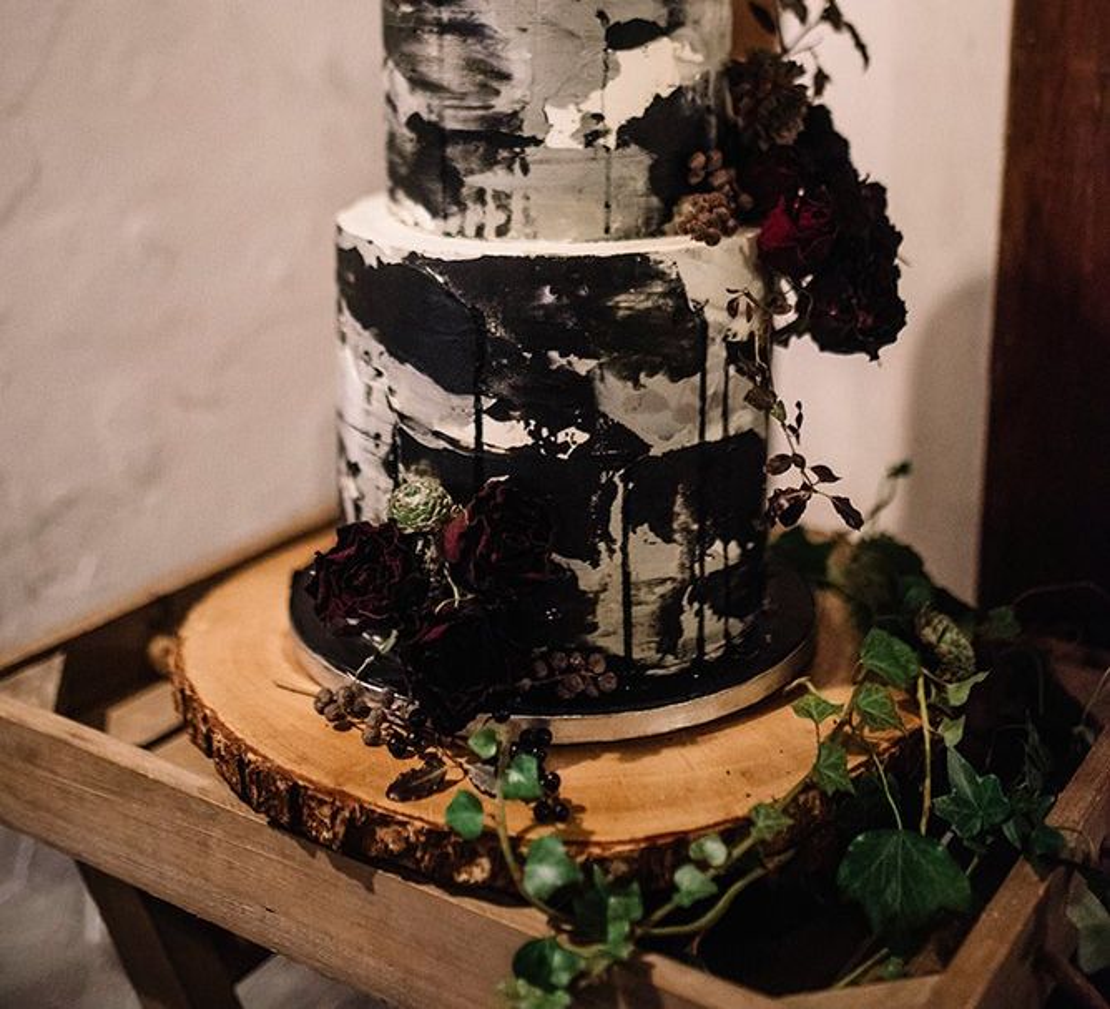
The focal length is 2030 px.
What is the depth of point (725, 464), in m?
1.005
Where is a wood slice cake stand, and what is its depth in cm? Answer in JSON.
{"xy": [414, 833], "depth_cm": 92.3}
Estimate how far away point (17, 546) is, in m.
1.298
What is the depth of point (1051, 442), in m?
1.229
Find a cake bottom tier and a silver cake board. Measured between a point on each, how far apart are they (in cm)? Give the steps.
Cake bottom tier: pixel (569, 411), depth: about 96.6 cm
Silver cake board: pixel (638, 693), depth: about 100.4 cm
Offset across the image: about 14.2 cm
Depth offset = 100.4 - 96.6 = 3.8 cm
Distance = sqrt(offset across the image^2 + depth offset^2) = sqrt(14.2^2 + 3.8^2) = 14.7 cm
